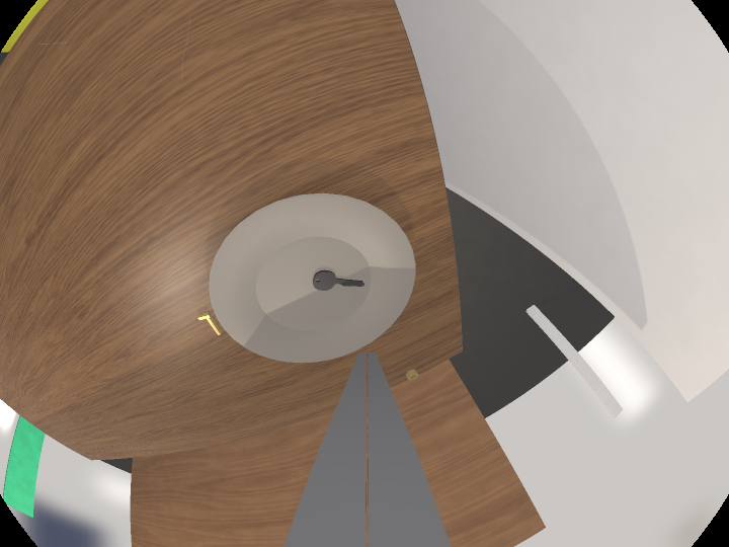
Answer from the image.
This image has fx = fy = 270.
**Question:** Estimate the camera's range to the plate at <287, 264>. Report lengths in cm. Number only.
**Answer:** 25.4

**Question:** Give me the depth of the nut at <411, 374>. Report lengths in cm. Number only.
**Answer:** 44.5

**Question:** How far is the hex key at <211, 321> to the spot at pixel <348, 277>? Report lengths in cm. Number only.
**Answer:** 16.6

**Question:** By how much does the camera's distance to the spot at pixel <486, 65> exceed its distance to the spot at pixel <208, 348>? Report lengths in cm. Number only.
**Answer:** 13.7

